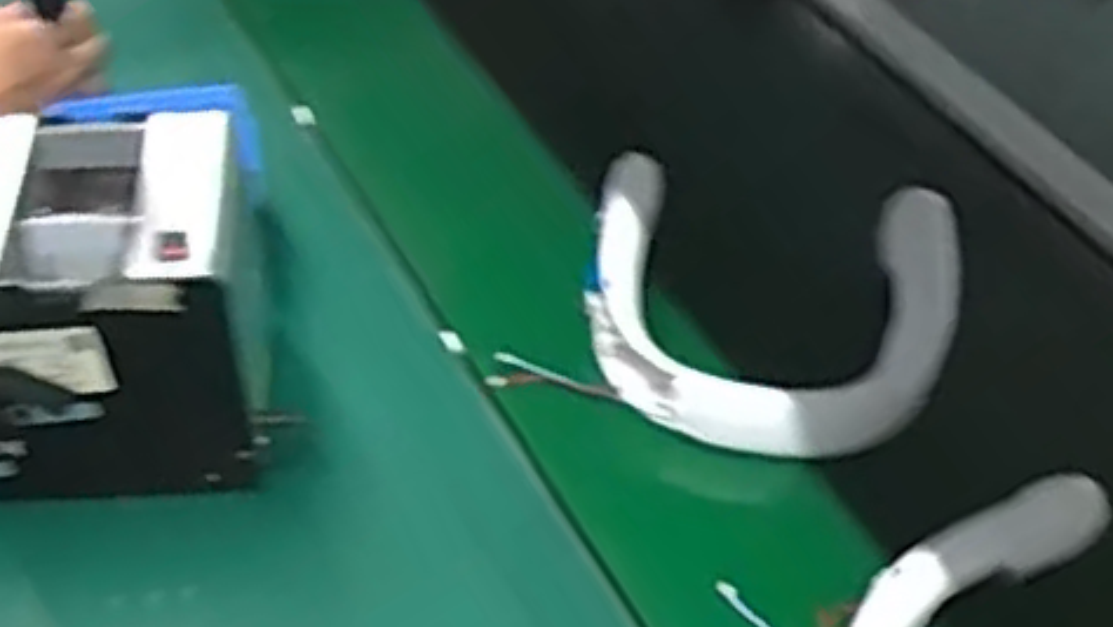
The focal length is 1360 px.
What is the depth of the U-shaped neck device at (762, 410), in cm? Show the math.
Edge pixels: (584, 305), (959, 305)
Real size ~ 21.3 cm
Size in the image = 959 - 584 = 375 px
Distance = focal length * real size / size in the image = 1360 * 21.3 / 375 = 77.2 cm
